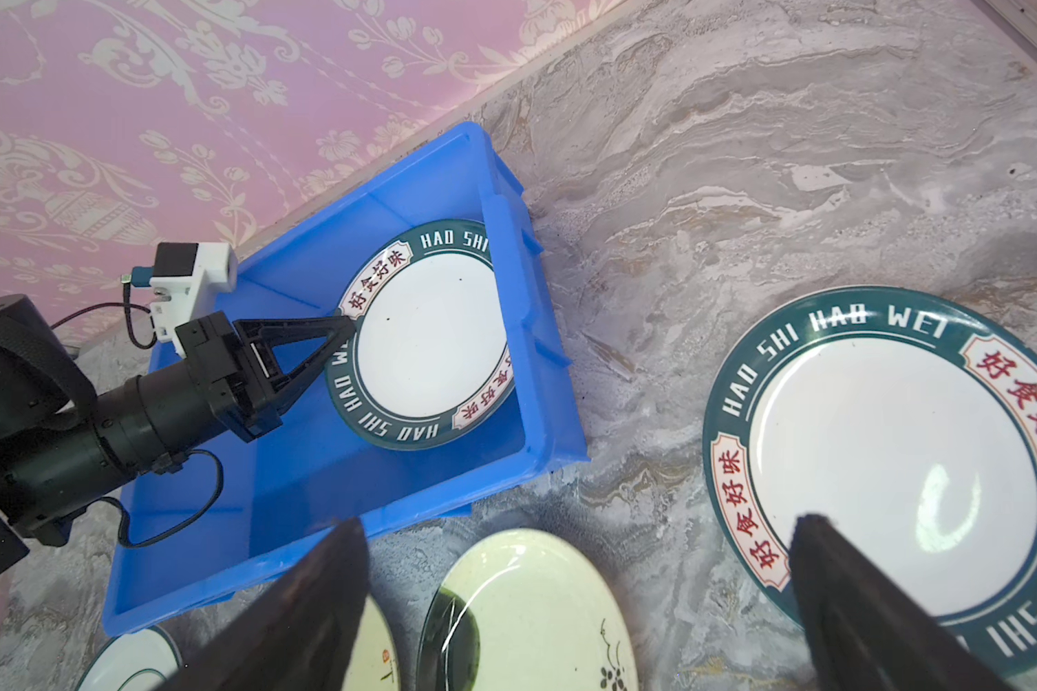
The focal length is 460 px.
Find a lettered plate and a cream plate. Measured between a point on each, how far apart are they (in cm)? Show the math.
Lettered plate: pixel (419, 376), depth ~ 38.3 cm
Cream plate: pixel (525, 634), depth ~ 30.2 cm
Gap in the image plane ~ 17.1 cm
Depth gap = 38.3 - 30.2 = 8.1 cm
Straight-line distance = sqrt(gap in the image plane**2 + depth gap**2) = sqrt(17.1**2 + 8.1**2) = 18.9 cm
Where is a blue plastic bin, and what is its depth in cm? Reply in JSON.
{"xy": [309, 475], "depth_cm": 41.5}
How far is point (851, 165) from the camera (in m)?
0.322
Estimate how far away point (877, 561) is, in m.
0.246
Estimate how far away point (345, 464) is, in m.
0.403
